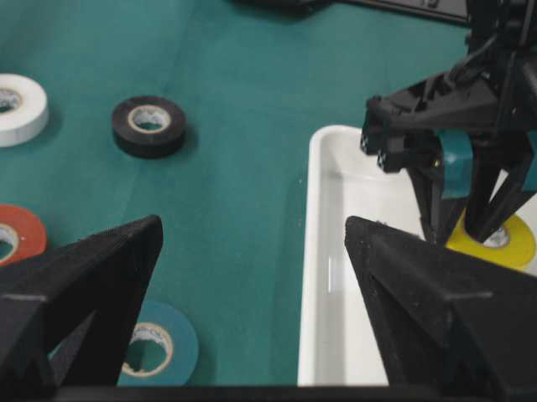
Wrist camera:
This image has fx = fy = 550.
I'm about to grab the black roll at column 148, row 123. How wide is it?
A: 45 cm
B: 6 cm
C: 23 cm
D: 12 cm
B
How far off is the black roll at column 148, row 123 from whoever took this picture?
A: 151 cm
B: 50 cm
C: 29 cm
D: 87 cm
B
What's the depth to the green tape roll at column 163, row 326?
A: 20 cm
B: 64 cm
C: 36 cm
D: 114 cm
C
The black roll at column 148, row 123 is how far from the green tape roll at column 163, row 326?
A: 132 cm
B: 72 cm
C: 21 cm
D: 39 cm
C
